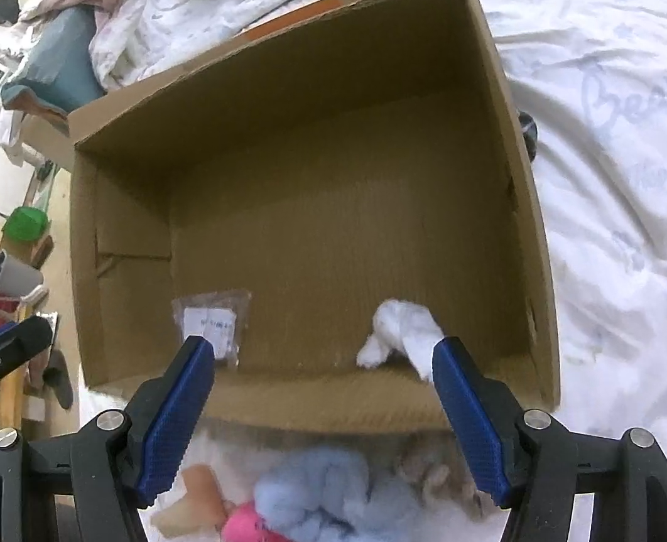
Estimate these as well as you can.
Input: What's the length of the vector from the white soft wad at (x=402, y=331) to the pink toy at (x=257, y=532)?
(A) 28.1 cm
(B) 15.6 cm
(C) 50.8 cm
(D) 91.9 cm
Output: (B)
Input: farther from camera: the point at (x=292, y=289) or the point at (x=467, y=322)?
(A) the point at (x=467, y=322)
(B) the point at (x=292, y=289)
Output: (B)
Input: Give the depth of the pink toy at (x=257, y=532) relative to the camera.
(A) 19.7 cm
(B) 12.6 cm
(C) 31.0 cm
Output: (A)
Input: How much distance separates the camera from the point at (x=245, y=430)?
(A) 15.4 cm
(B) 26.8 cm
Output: (B)
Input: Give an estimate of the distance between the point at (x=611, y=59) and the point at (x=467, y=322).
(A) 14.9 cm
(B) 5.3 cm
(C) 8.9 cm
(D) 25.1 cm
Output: (D)
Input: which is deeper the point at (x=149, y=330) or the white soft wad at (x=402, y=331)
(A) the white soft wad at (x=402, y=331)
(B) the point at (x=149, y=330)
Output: (B)
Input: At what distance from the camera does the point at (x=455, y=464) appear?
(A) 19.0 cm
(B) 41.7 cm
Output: (A)
